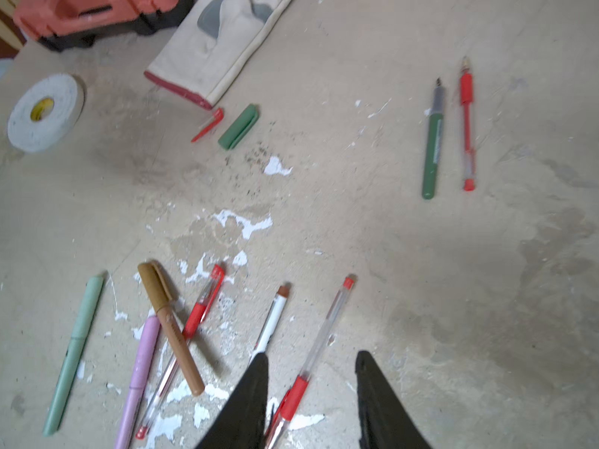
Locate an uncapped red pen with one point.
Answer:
(467, 132)

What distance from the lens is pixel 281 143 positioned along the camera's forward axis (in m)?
0.280

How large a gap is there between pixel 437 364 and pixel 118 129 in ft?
1.447

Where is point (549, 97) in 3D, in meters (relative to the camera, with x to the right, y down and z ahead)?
(0.233, -0.111, 0.225)

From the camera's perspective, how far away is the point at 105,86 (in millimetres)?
381

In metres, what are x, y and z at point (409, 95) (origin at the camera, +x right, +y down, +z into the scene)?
(0.115, -0.126, 0.259)

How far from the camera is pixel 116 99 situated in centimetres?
36.7

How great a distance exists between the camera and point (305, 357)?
214 mm

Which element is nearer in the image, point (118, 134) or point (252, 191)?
point (252, 191)

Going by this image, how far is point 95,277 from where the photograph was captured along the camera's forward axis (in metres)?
0.275

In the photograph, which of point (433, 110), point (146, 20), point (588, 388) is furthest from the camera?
point (146, 20)

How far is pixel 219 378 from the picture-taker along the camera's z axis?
225mm

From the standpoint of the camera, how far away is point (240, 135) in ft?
0.952

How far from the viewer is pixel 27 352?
0.282 meters

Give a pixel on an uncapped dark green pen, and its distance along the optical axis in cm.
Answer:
(432, 152), 22.6 cm

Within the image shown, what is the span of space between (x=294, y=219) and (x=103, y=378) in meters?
0.234

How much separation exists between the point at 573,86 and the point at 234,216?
343 mm

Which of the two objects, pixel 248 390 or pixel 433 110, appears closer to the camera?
pixel 248 390

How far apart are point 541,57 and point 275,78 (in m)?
0.276
